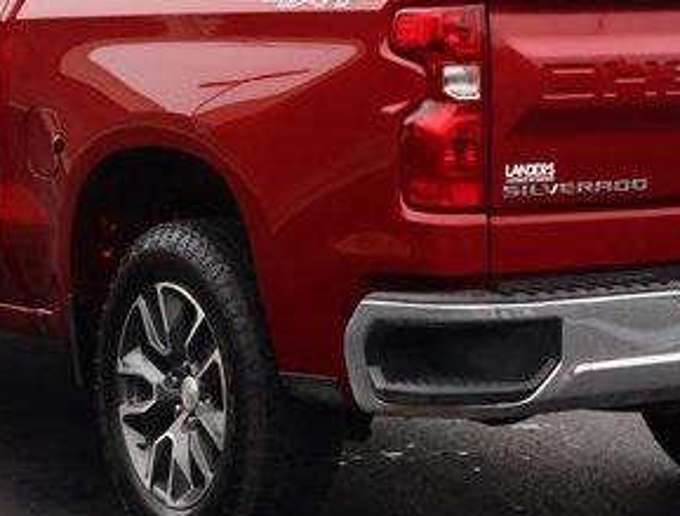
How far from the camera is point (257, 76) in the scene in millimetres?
4969

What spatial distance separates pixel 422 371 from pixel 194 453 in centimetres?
86

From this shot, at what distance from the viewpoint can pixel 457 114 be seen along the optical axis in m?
4.57

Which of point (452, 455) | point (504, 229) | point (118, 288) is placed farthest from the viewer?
point (452, 455)

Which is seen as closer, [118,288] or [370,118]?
[370,118]

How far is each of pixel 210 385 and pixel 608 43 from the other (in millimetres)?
1322

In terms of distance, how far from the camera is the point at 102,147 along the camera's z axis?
18.0 ft

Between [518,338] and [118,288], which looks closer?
[518,338]

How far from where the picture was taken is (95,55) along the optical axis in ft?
18.2

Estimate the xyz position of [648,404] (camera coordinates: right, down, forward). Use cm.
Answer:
(67, 32, 486)

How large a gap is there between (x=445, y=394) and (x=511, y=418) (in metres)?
0.19

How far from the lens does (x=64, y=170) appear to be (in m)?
5.70

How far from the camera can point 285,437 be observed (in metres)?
5.08

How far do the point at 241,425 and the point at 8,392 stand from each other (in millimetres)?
2863

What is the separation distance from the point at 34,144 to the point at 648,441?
221cm

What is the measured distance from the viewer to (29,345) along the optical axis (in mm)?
8878

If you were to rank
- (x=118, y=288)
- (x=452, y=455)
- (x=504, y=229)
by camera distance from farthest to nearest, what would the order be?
(x=452, y=455)
(x=118, y=288)
(x=504, y=229)

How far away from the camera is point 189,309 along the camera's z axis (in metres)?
5.38

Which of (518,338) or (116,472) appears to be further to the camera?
(116,472)

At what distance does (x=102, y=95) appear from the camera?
5.49 metres

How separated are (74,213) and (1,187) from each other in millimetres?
435

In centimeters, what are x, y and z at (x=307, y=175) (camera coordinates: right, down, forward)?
(-7, -18, 484)

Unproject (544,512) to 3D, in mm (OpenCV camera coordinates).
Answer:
(547, 679, 5970)
